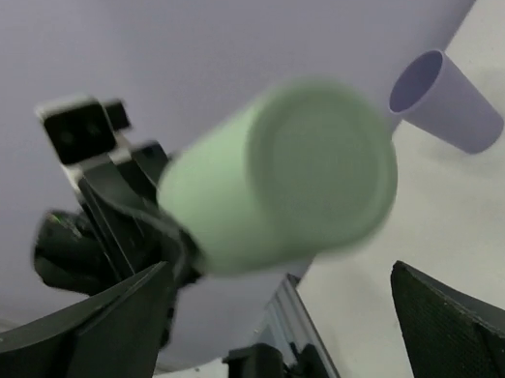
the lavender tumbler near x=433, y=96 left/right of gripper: right
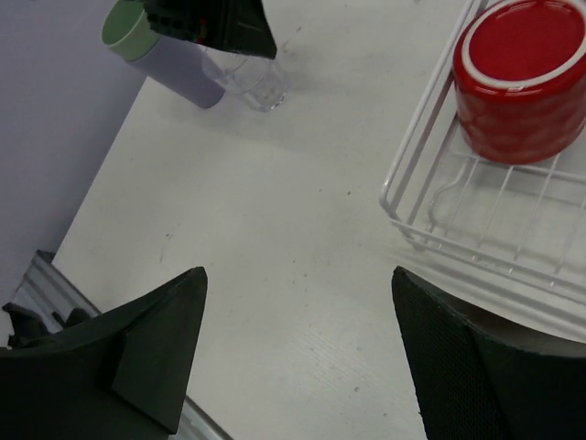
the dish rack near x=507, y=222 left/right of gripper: right
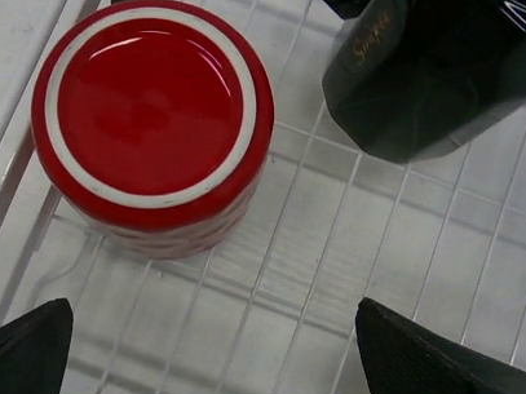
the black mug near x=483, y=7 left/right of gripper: right
